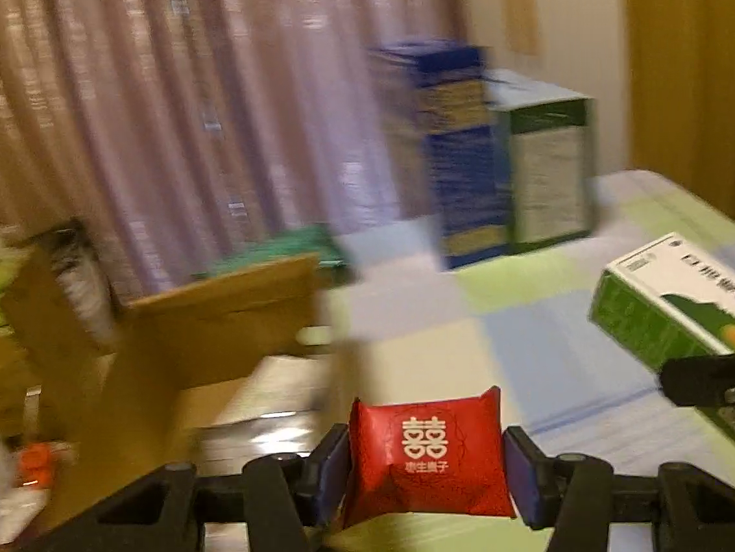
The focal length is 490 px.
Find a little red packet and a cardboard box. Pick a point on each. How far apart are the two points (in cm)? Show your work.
Little red packet: pixel (436, 455), depth ≈ 13.4 cm
Cardboard box: pixel (544, 124), depth ≈ 50.9 cm
Gap in the image plane ≈ 28.7 cm
Depth gap = 50.9 - 13.4 = 37.5 cm
Distance = √(gap in the image plane² + depth gap²) = √(28.7² + 37.5²) = 47.2 cm
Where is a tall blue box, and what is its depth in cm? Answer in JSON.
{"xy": [436, 115], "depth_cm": 48.2}
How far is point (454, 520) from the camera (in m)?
0.337
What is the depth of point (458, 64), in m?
0.456
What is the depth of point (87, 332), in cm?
109.7
